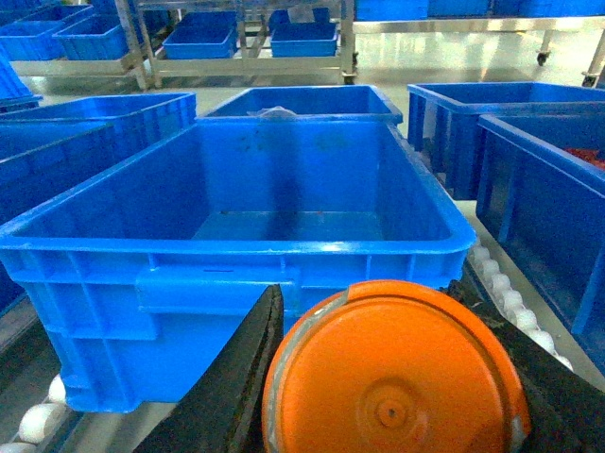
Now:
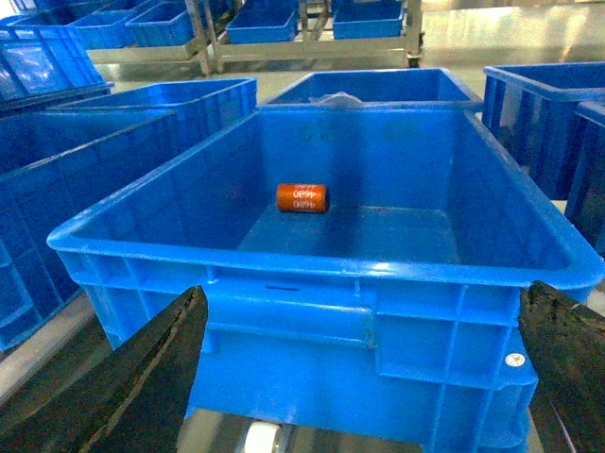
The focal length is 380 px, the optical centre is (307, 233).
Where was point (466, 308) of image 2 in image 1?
[373, 276]
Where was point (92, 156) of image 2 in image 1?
[22, 167]
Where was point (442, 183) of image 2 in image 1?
[371, 187]
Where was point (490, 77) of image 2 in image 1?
[412, 94]
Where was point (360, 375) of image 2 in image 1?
hidden
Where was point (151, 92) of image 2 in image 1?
[85, 105]
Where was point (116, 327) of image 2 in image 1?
[59, 325]
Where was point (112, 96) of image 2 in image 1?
[41, 109]
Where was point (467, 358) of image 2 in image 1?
hidden
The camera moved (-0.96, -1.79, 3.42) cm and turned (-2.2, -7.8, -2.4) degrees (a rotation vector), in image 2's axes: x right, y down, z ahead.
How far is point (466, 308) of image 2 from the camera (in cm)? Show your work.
Same point in image 1: (373, 276)
Lens distortion: small
Corrected for the turn = (373, 276) rotated by (2.2, 7.8, 2.4) degrees = (426, 266)
Shift in y = 266 - 308 = -42 px
Pixels from centre = 266 - 233 = 33 px
Depth = (focal length × move down - pixels from centre × move ahead) / shift = (380 × (-1.79) - 33 × 3.42) / (-42) = (-680.2 - 112.86) / (-42) = -793.06 / (-42) = 18.9 cm
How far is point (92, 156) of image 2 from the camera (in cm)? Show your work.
Same point in image 1: (22, 167)
Lens distortion: small
Corrected for the turn = (22, 167) rotated by (2.2, 7.8, 2.4) degrees = (97, 148)
Shift in y = 148 - 156 = -8 px, too small to triangulate
Estimated depth ≈ 46.3 cm
